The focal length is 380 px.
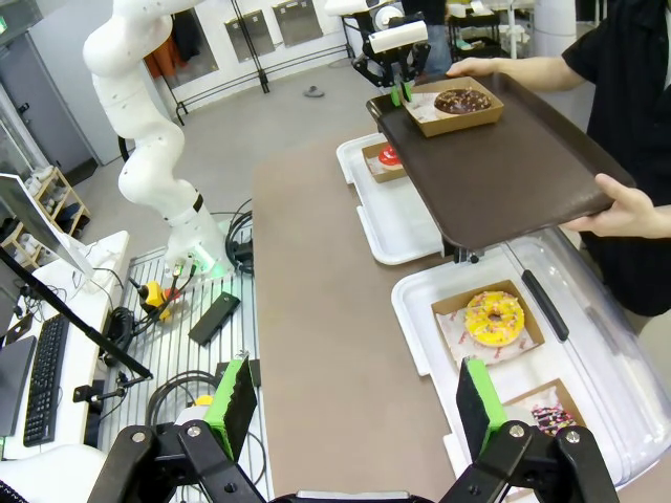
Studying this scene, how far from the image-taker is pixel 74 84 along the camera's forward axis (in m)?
2.884

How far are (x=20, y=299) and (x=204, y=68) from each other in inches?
134.53

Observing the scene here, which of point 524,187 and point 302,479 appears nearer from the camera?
point 524,187

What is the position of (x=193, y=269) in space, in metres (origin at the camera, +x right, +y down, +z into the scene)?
(-0.389, 0.030, 0.986)

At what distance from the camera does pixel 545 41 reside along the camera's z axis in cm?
243.0

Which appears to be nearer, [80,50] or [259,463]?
[259,463]

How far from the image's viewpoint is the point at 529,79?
1.998ft

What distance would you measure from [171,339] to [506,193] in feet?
2.781

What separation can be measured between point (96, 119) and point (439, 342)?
4.096 meters

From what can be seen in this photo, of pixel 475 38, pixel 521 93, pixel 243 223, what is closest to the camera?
pixel 521 93

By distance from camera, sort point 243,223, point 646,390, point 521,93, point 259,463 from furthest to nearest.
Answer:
point 243,223 > point 259,463 > point 521,93 > point 646,390

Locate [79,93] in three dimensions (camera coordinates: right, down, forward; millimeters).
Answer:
(-2613, -1681, 2969)

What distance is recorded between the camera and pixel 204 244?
98.0 centimetres

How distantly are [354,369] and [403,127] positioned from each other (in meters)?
0.396

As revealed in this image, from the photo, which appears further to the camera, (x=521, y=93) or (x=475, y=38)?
(x=475, y=38)

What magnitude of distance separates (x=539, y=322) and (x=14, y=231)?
3146 millimetres

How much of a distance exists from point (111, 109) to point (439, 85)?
0.670 metres

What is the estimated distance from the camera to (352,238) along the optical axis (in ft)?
2.547

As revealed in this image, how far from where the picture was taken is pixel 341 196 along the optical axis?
2.883ft

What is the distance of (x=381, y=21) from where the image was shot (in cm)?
42.9

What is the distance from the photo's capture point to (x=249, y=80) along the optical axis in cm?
385.4

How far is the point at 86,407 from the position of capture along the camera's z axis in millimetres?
729

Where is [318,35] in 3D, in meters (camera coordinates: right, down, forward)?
(-0.194, -2.422, 3.613)
